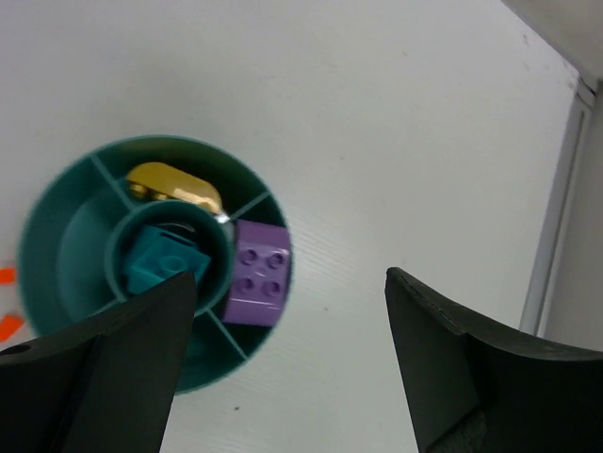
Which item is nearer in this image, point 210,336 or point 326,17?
point 210,336

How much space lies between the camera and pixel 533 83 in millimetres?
494

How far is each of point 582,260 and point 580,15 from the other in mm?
332

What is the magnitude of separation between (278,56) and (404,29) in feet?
0.540

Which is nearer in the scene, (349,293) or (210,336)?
(210,336)

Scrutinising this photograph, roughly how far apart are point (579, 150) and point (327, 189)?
0.424m

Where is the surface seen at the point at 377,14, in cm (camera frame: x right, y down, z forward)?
(8.2, -23.7, 40.8)

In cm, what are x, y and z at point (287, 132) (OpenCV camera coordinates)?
(-1.5, -9.1, 35.1)

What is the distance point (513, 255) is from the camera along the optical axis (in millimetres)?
441

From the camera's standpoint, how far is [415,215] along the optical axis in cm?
39.4

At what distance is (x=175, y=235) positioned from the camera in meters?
0.222

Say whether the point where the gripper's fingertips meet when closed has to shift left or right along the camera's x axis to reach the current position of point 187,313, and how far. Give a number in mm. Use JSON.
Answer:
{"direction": "left", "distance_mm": 38}

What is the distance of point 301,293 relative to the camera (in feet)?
1.104

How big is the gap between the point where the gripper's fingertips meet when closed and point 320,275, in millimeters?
199

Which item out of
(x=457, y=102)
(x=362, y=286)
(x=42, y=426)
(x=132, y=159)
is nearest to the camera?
(x=42, y=426)

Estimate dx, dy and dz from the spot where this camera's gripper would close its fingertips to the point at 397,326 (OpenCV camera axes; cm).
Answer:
(3.8, 1.5, -1.9)

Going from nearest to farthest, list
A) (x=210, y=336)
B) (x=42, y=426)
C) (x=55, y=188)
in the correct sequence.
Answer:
1. (x=42, y=426)
2. (x=55, y=188)
3. (x=210, y=336)

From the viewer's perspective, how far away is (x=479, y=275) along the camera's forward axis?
0.417 meters

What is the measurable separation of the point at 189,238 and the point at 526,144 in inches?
17.56

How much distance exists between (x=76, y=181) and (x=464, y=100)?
416 mm

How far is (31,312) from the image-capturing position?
0.188m

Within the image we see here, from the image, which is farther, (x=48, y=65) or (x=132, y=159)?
(x=48, y=65)

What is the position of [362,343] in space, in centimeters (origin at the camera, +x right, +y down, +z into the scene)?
(5.6, 10.8, 35.3)

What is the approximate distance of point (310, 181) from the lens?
0.353 meters

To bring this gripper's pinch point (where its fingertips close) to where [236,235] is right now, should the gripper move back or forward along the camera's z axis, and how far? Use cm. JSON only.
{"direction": "forward", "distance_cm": 6.9}

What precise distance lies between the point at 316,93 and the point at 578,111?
42.3cm

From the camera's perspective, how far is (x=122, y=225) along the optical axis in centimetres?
18.1
